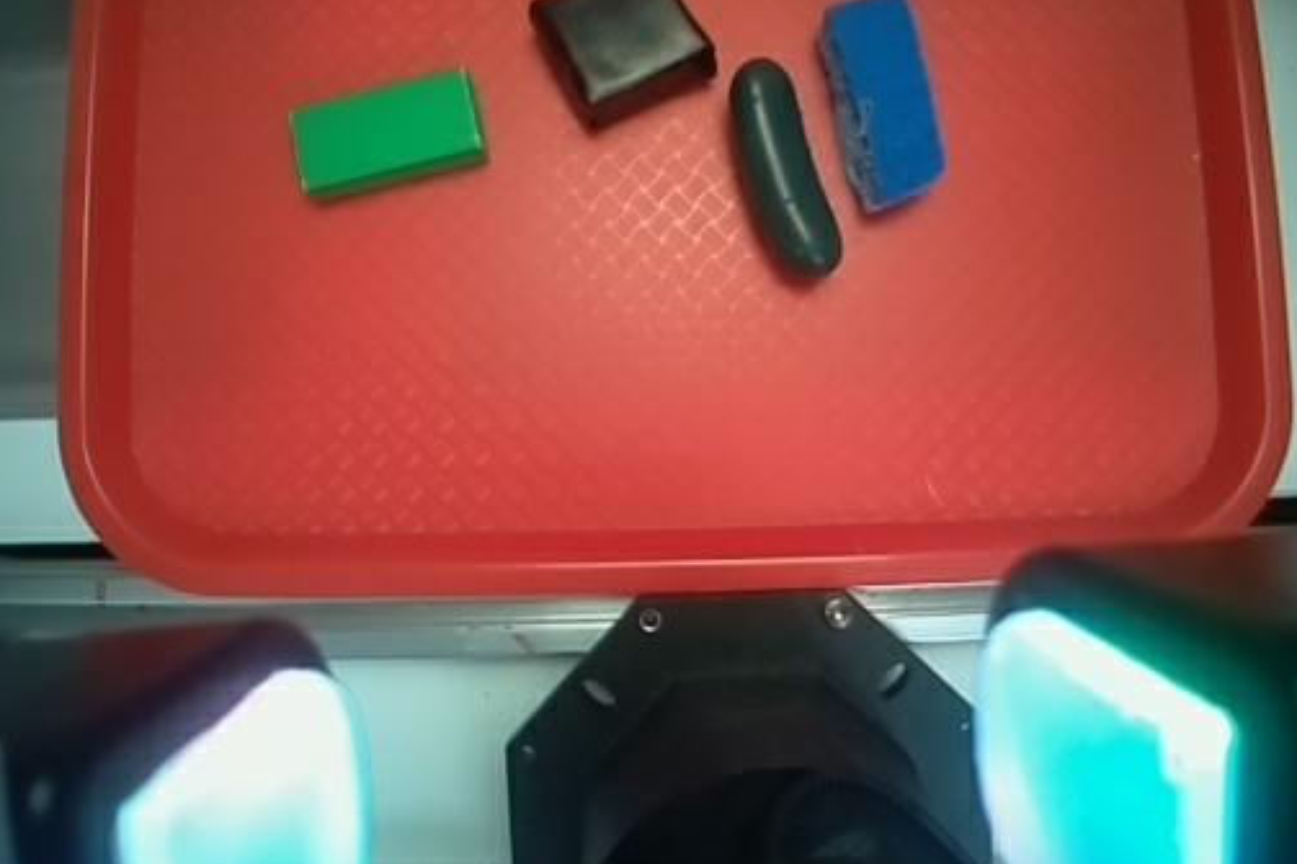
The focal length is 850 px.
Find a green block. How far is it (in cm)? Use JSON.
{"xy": [390, 130], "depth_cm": 27.8}
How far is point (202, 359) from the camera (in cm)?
28.1
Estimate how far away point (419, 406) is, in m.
0.283
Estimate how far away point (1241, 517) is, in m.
0.277
